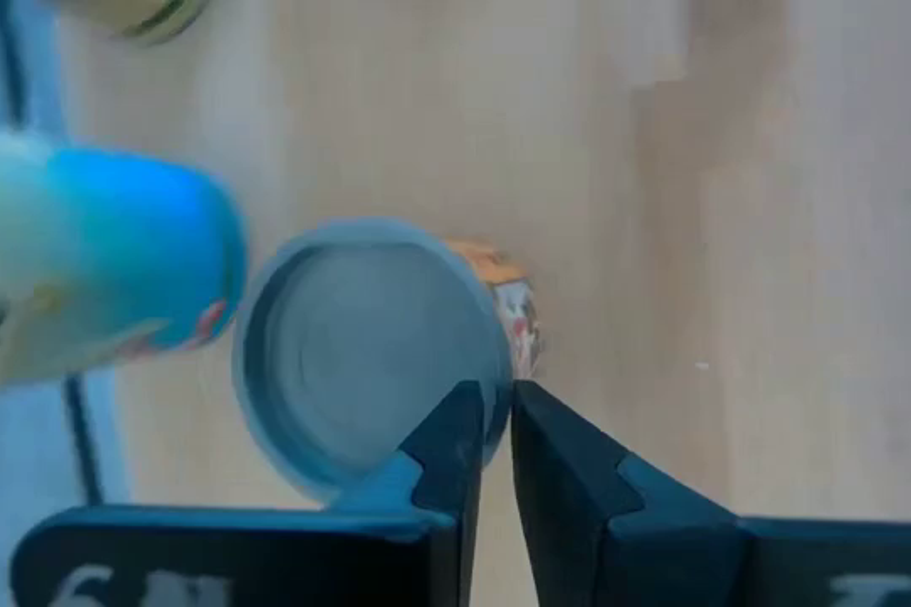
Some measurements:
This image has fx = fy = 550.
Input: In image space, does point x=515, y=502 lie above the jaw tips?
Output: no
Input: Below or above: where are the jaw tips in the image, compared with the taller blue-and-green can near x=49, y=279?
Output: below
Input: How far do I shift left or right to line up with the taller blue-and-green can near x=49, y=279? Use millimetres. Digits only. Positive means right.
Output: -99
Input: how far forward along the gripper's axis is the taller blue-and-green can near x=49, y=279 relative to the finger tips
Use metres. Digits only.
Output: 0.020
